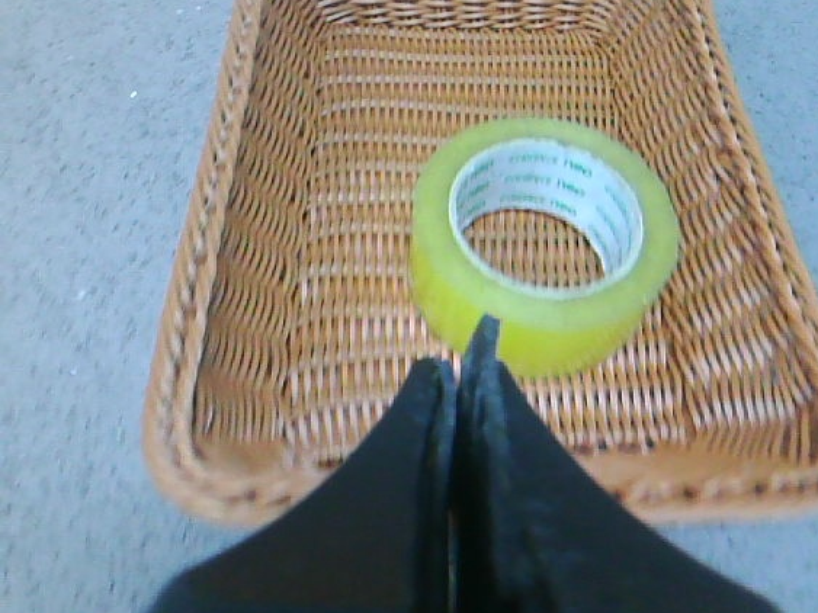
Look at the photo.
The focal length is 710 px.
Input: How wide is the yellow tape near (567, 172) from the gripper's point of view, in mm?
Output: 106 millimetres
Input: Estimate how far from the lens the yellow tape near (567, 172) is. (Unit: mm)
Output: 324 millimetres
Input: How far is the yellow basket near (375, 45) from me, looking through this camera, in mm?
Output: 425 millimetres
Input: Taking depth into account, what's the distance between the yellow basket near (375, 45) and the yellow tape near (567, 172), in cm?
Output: 16.6 centimetres
